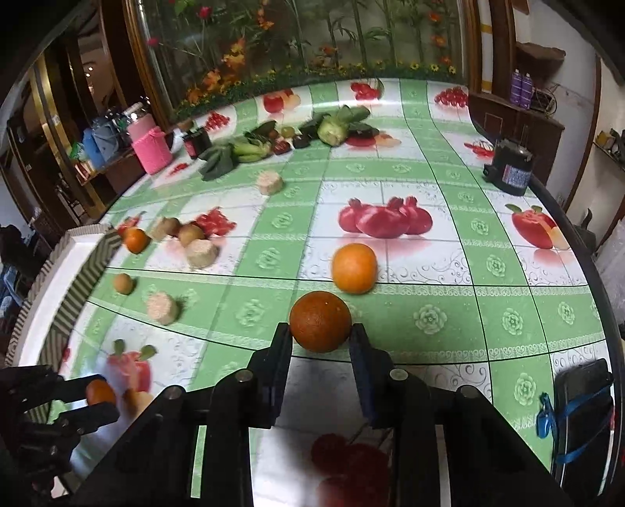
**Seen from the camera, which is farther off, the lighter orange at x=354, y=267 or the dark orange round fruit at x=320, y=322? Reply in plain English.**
Comparing how far the lighter orange at x=354, y=267 and the dark orange round fruit at x=320, y=322 are from the camera, the farther is the lighter orange.

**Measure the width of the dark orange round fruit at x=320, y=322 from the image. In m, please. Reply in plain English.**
The physical width of the dark orange round fruit at x=320, y=322 comes out to 0.031 m.

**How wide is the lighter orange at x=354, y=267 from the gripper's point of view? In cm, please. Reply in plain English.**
The real-world width of the lighter orange at x=354, y=267 is close to 3.1 cm.

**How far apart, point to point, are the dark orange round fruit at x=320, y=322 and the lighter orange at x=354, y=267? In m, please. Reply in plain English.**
The vector from the dark orange round fruit at x=320, y=322 to the lighter orange at x=354, y=267 has a length of 0.053 m.

